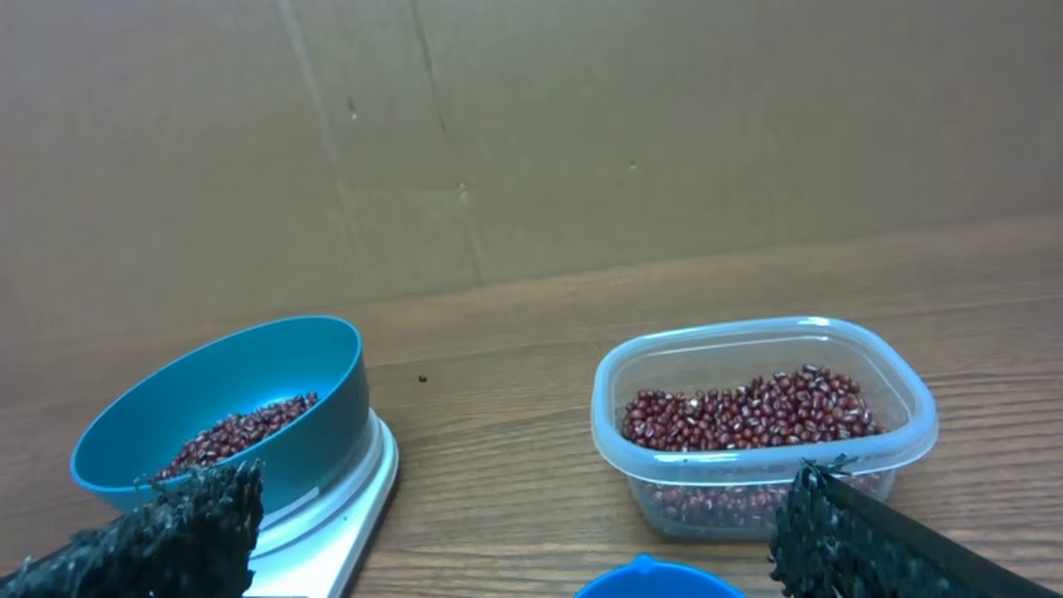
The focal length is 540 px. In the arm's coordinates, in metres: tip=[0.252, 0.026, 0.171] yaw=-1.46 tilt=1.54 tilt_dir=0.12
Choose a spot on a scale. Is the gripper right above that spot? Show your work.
Scale: pixel (316, 534)
Going straight down, the gripper lands: below the image
Error right in the image ~ -0.158 m
Error up in the image ~ 0.146 m
Image right, in the arm's axes = (cos(yaw), sin(yaw)) = (cos(-1.46), sin(-1.46)) = (0.111, -0.994)
Image up, in the arm's axes = (-sin(yaw), cos(yaw)) = (0.994, 0.111)
Move = error right * image right + error up * image up = -0.158 * (0.111, -0.994) + 0.146 * (0.994, 0.111) = (0.128, 0.173) m
Target = tip + move = (0.252, 0.026) + (0.128, 0.173) = (0.380, 0.199) m
Distance to move = sqrt(0.128**2 + 0.173**2) = 0.215 m
Lined up (within 0.02 m)? 0.215 >= 0.02, so no
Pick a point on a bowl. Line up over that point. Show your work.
Bowl: pixel (710, 492)
Going straight down, the gripper lands: below the image
Error right in the image ~ 0.059 m
Error up in the image ~ 0.114 m
Image right, in the arm's axes = (cos(yaw), sin(yaw)) = (cos(-1.46), sin(-1.46)) = (0.111, -0.994)
Image up, in the arm's axes = (-sin(yaw), cos(yaw)) = (0.994, 0.111)
Move = error right * image right + error up * image up = 0.059 * (0.111, -0.994) + 0.114 * (0.994, 0.111) = (0.120, -0.046) m
Target = tip + move = (0.252, 0.026) + (0.120, -0.046) = (0.372, -0.020) m
Distance to move = sqrt(0.120**2 + (-0.046)**2) = 0.129 m
Lined up already (within 0.02 m)? 0.129 >= 0.02, so no
